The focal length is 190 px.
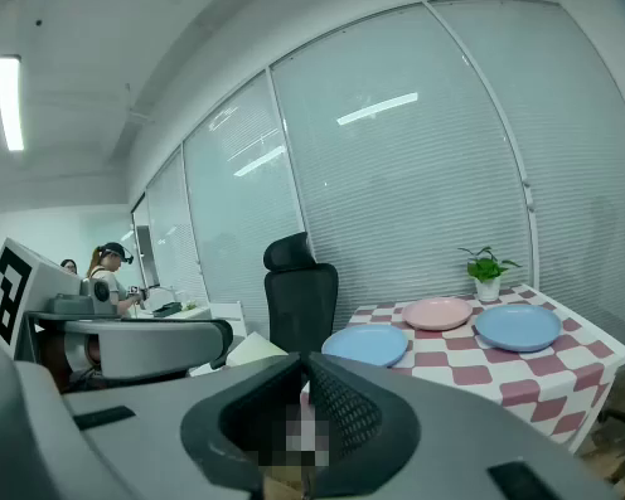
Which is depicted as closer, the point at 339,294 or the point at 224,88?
the point at 339,294

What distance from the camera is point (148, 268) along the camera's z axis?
2412 millimetres

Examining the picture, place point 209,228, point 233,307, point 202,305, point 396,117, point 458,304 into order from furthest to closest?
point 202,305
point 209,228
point 233,307
point 396,117
point 458,304

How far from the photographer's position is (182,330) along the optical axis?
0.280 ft

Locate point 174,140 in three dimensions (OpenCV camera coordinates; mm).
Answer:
(-1393, -1143, 1529)

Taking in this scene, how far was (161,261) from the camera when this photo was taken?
1890 mm

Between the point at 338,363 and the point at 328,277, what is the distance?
0.743m

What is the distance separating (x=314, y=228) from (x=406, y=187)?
506 millimetres

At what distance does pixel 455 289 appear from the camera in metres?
0.755

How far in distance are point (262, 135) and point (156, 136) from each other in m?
1.812

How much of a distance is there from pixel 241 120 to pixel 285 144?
47.7 centimetres

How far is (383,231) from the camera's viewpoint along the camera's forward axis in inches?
34.61

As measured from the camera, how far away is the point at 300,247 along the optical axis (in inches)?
35.06

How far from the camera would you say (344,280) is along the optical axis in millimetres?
990

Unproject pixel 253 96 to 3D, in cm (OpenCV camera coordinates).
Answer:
(-39.2, -107.2, 108.4)

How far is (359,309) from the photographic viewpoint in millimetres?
891

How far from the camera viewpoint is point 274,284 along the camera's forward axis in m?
1.063

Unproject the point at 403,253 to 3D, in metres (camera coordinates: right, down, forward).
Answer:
(0.429, 0.015, 0.849)

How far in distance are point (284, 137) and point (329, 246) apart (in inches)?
27.00

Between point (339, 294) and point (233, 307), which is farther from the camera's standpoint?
point (233, 307)

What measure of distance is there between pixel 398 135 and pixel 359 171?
258 mm

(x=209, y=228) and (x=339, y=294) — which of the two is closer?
(x=339, y=294)

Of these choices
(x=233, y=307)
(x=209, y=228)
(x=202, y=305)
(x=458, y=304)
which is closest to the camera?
(x=458, y=304)
